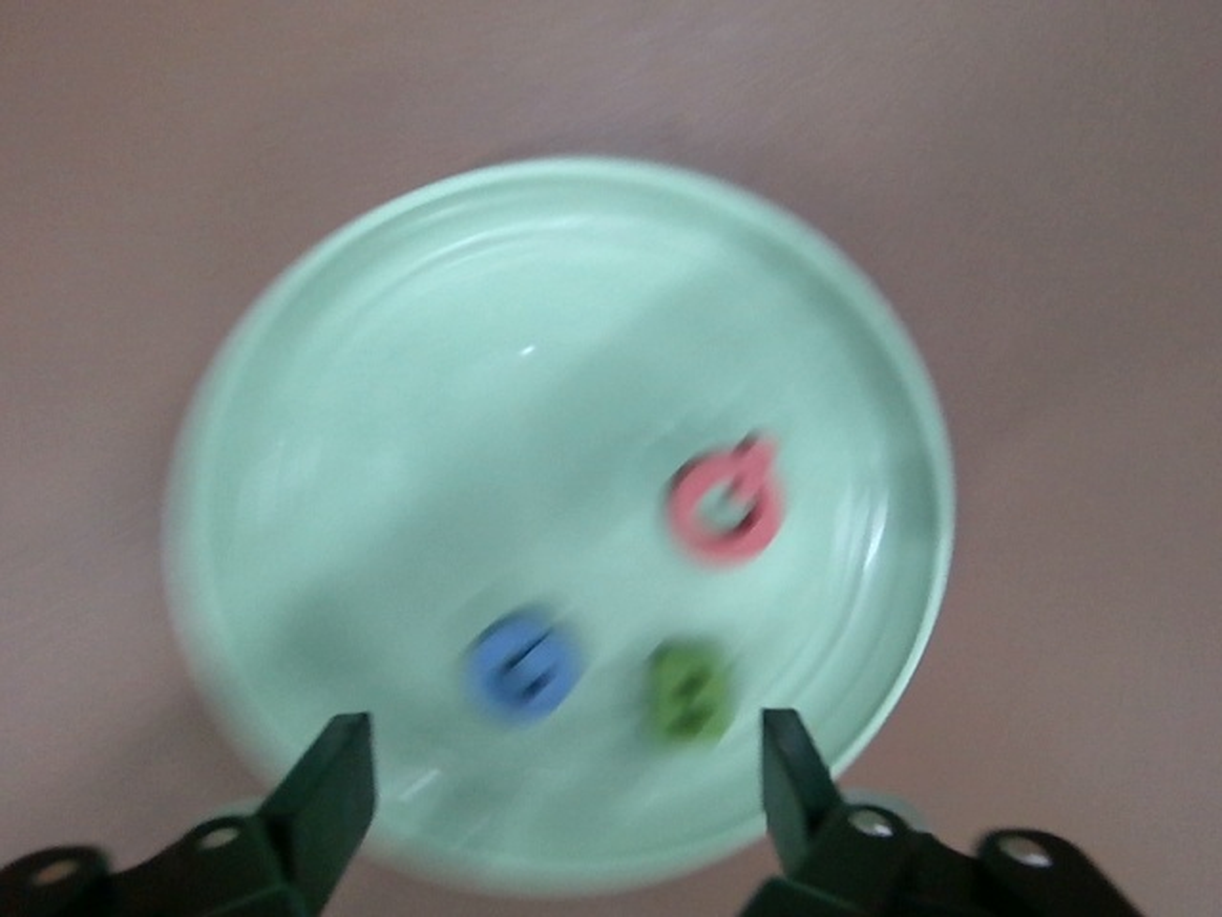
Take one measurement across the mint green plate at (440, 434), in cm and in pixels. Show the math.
Real size: about 19.8 cm
Edge pixels: (258, 301), (870, 736)
Size in the image = sqrt((870 - 258)^2 + (736 - 301)^2) = 751 px
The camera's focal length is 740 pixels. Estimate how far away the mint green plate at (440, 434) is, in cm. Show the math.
Distance = focal length * real size / size in the image = 740 * 19.8 / 751 = 19.5 cm
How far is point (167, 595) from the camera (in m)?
0.213
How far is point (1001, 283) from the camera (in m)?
0.208
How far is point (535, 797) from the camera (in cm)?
22.7
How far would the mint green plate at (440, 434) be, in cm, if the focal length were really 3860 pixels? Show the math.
Distance = focal length * real size / size in the image = 3860 * 19.8 / 751 = 101.8 cm
